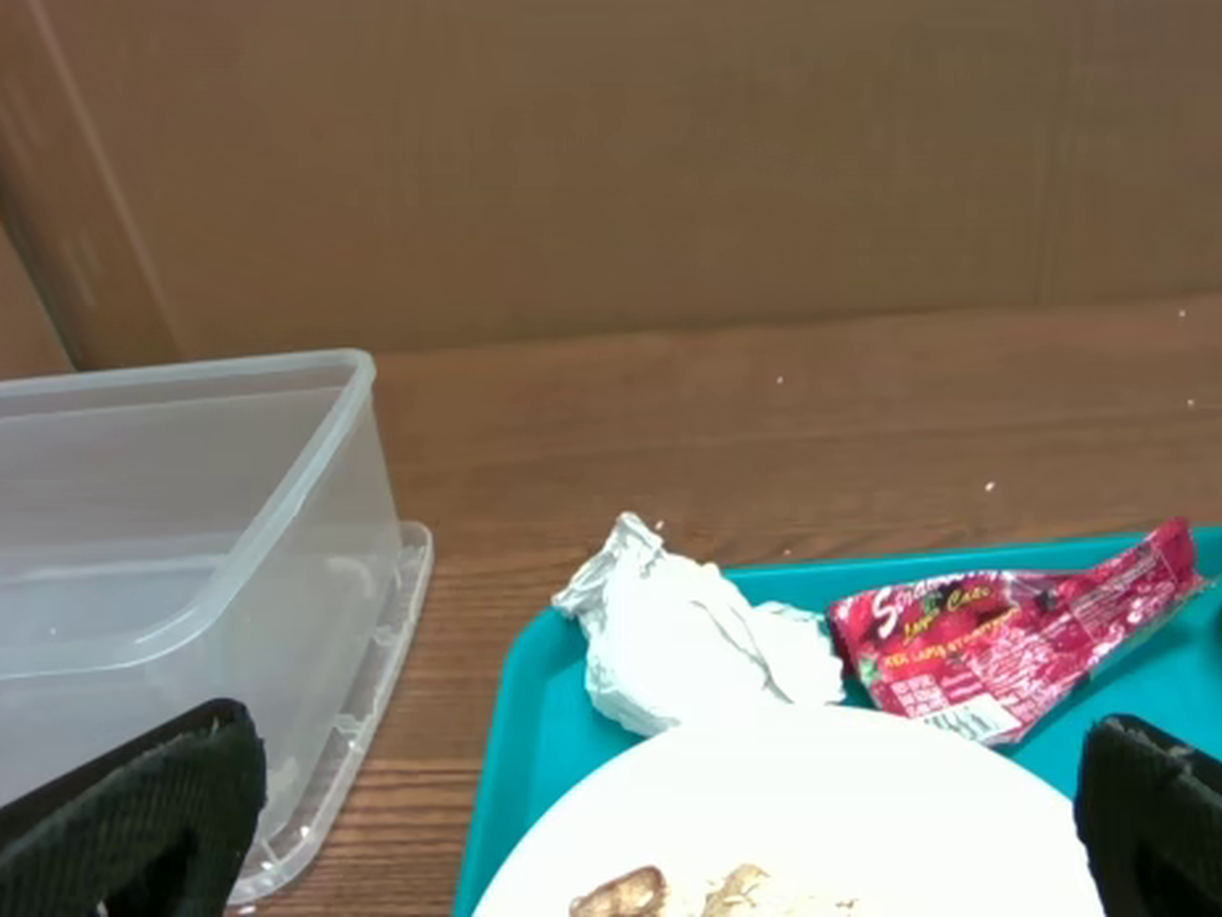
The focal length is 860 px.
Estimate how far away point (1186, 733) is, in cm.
28.0
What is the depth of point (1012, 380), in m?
0.505
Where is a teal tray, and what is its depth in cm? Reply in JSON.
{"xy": [1189, 681], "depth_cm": 29.9}
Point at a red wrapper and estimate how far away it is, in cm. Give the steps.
Location: (973, 649)
Endpoints: (863, 684), (1171, 612)
Size in the image = √((1171 - 863)² + (684 - 612)²) = 316 px
Real size ≈ 11.2 cm
Depth = focal length × real size / size in the image = 860 × 11.2 / 316 = 30.5 cm
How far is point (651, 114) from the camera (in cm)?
54.9
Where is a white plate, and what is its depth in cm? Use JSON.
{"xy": [844, 797], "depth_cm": 25.6}
